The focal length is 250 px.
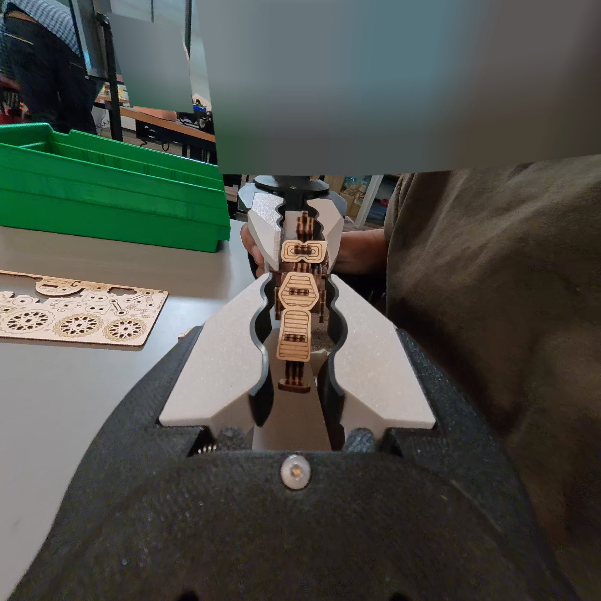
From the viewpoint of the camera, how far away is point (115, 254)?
338 millimetres

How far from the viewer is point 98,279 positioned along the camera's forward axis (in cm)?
28.8

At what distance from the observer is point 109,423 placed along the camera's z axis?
0.062 m

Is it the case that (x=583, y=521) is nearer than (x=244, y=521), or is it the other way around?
(x=244, y=521)

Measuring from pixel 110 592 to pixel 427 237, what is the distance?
27.6cm

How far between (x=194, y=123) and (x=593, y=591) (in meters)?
1.931

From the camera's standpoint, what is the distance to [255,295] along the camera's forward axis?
112mm

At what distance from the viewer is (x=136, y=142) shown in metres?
4.463

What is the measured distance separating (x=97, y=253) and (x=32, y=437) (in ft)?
0.817

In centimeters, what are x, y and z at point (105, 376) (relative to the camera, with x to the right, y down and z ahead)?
(-15.2, 5.9, 19.7)

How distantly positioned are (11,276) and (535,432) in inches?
17.54

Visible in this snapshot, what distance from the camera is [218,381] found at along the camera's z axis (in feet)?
0.240

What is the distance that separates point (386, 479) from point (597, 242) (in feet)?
0.518

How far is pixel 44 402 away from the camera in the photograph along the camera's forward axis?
0.170 m

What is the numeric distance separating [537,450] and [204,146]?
1.760 m

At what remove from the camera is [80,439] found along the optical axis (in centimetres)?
15.9

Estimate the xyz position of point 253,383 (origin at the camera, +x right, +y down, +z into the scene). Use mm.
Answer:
(-13, 24, 72)

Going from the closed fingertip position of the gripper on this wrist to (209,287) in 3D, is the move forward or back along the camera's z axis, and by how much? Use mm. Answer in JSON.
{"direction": "forward", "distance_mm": 181}

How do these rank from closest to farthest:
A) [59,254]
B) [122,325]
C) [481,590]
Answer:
[481,590] < [122,325] < [59,254]

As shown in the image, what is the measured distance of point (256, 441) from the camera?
186 millimetres

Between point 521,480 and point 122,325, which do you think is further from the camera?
point 122,325

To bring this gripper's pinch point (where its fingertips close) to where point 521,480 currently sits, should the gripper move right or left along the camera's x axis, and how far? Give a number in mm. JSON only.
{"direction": "right", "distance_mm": 122}

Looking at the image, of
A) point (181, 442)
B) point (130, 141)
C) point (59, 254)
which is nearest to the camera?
point (181, 442)

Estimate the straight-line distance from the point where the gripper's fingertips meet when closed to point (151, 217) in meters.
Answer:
0.313

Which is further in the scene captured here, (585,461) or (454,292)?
(454,292)

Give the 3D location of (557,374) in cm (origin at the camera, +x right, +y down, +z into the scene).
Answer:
(13.0, 3.7, 12.7)

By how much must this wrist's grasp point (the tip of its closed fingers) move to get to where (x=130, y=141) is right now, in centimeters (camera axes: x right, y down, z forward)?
(-304.0, -282.5, 434.5)
